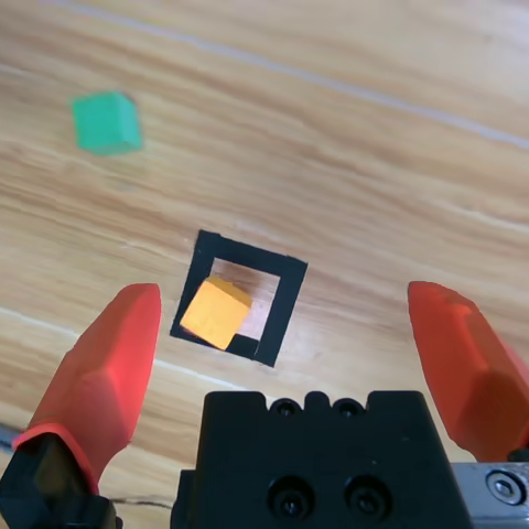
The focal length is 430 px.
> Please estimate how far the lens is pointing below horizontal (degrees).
84
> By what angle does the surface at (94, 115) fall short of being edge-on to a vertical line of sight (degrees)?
90
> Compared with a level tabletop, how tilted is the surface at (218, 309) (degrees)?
1
